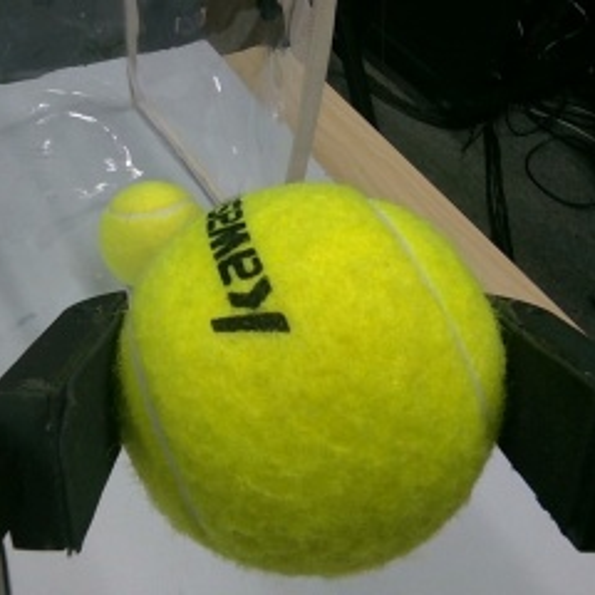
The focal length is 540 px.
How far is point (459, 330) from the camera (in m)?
0.075
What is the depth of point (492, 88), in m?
1.508
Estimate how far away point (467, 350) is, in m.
0.075
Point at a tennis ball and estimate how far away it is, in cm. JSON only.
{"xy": [311, 343], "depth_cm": 7.0}
